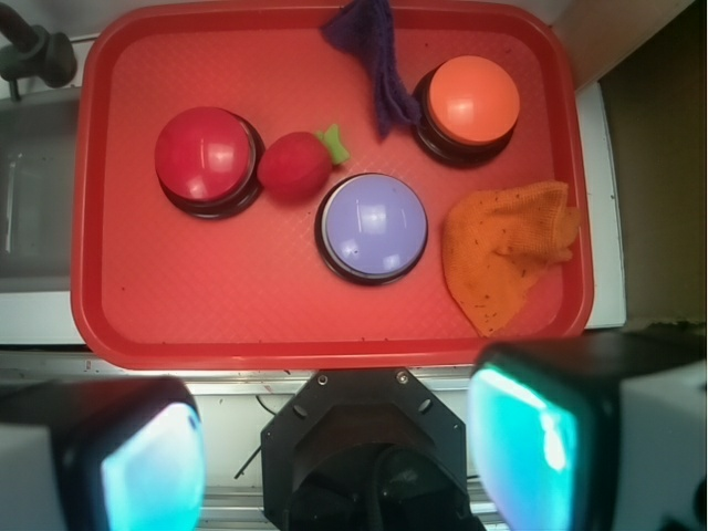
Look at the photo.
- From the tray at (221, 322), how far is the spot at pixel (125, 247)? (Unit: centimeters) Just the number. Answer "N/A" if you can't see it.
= 10.5
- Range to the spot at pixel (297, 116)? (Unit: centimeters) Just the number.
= 31.1
